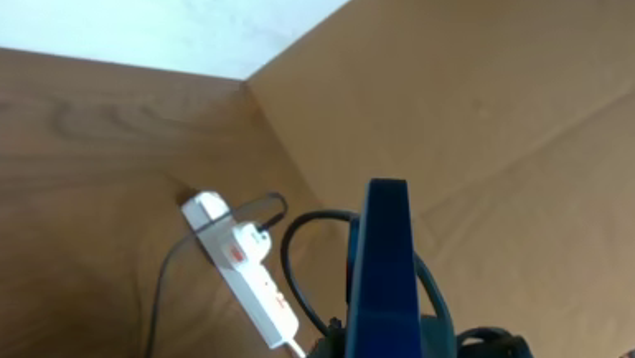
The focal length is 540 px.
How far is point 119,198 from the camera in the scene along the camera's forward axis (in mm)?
588

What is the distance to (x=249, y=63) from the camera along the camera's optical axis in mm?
1030

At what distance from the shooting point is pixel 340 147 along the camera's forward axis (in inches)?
41.27

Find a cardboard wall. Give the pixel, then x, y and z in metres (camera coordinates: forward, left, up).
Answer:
(553, 94), at (0.897, -0.413, 0.147)

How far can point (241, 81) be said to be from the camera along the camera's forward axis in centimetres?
109.4

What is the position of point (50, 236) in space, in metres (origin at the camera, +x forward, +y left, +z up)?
(0.483, 0.226, -0.049)

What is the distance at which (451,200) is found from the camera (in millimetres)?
990

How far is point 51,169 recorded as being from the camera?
0.53 metres

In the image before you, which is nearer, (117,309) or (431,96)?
(117,309)

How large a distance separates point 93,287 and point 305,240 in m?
0.48

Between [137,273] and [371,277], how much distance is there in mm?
504

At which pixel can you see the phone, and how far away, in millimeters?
(385,291), 83 millimeters

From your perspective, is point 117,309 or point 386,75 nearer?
point 117,309

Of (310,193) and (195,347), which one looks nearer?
(195,347)

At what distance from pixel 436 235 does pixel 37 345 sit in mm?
734

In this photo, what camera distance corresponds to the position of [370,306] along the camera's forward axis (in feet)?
0.26

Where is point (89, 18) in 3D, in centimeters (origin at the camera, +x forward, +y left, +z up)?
(60.5, 24.4, 17.3)

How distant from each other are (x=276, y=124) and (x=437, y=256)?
16.18 inches

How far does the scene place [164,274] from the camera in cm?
57.8
